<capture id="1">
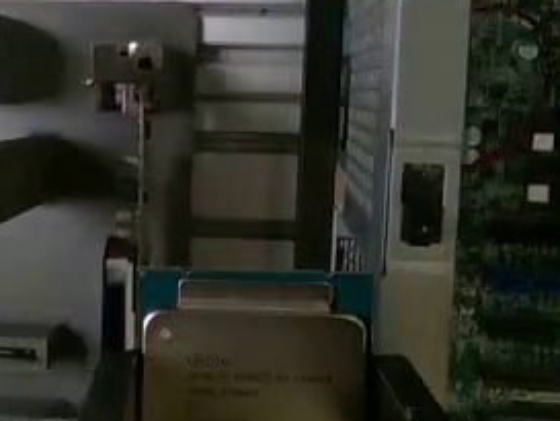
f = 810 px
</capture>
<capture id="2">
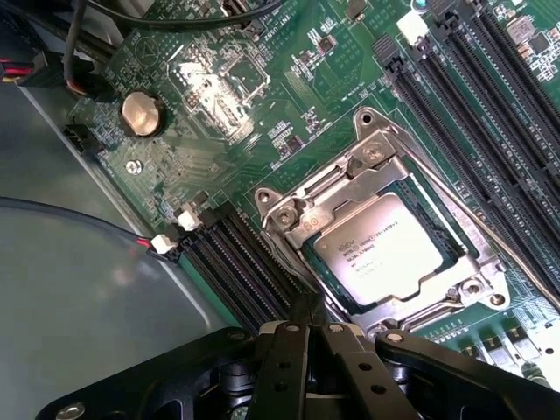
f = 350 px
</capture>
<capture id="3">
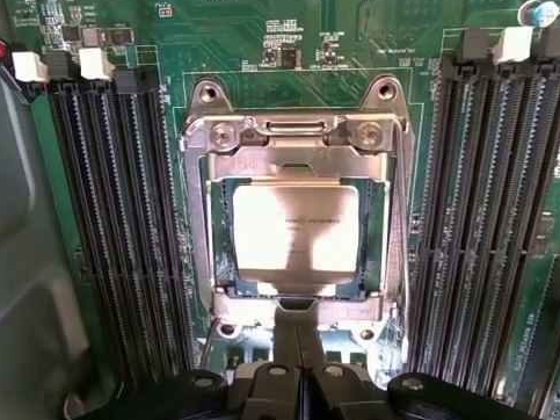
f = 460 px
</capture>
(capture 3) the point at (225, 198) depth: 16 cm
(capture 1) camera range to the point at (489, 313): 36 cm
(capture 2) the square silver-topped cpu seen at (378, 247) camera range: 15 cm
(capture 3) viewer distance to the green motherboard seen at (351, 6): 14 cm
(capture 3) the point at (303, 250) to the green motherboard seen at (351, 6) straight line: 8 cm
